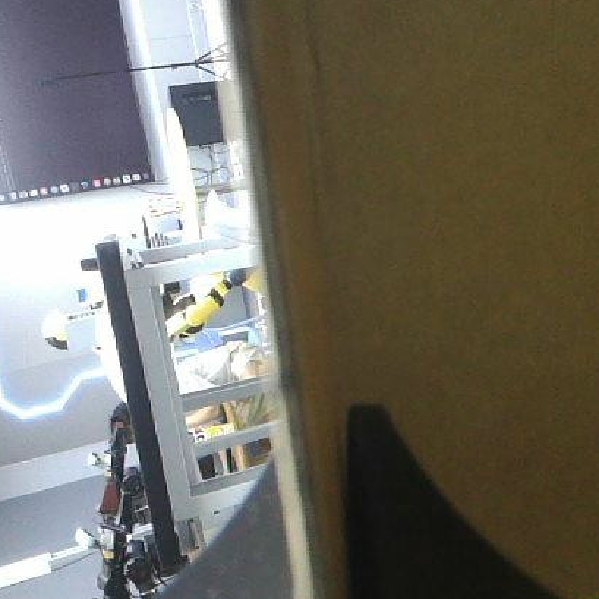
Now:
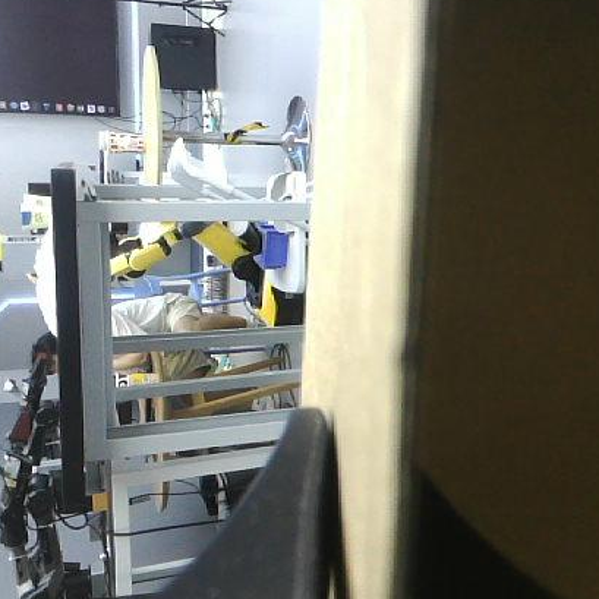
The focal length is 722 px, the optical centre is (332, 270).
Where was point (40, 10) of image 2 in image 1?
[63, 96]
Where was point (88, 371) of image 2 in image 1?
[163, 432]
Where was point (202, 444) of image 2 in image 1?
hidden
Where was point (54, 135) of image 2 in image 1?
[97, 211]
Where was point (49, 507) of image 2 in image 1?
[149, 572]
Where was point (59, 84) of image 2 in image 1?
[92, 161]
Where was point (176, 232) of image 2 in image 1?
[225, 281]
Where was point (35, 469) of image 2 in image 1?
[130, 537]
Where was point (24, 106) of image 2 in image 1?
[64, 188]
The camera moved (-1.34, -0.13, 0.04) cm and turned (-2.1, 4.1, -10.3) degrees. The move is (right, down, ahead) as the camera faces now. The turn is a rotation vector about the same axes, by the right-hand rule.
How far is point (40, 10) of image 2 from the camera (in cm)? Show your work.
Same point in image 1: (63, 96)
Lens distortion: small
Corrected for the turn = (63, 96) rotated by (2.1, -4.1, 10.3) degrees = (39, 10)
Parallax in x = 39 - 40 = -1 px, too small to triangulate
Depth ≈ 525.1 cm
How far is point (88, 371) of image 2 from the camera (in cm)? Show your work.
Same point in image 1: (163, 432)
Lens distortion: small
Corrected for the turn = (163, 432) rotated by (2.1, -4.1, 10.3) degrees = (85, 370)
Parallax in x = 85 - 88 = -3 px, too small to triangulate
Depth ≈ 214.2 cm
